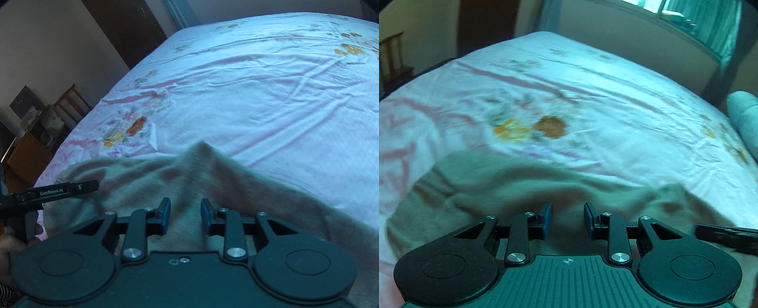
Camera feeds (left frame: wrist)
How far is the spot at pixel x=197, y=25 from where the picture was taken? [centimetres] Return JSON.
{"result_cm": 124.5}
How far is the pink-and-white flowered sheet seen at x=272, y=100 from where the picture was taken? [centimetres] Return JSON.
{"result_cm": 24.2}
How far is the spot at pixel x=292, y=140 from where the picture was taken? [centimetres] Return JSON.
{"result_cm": 18.6}
